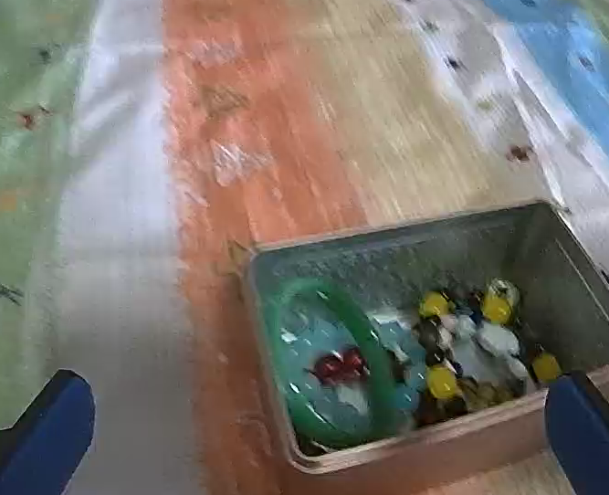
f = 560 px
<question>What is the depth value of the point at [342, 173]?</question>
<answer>34.3 cm from the camera.</answer>
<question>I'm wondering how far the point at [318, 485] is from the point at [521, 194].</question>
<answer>That's roughly 23.9 cm.</answer>
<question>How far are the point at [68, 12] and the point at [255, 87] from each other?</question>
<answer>About 22.1 cm apart.</answer>
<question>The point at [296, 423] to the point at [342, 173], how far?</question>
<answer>Best guess: 19.4 cm.</answer>
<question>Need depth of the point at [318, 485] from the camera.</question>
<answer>About 17.2 cm from the camera.</answer>
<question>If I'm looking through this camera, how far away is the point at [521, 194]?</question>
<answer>About 33.7 cm.</answer>
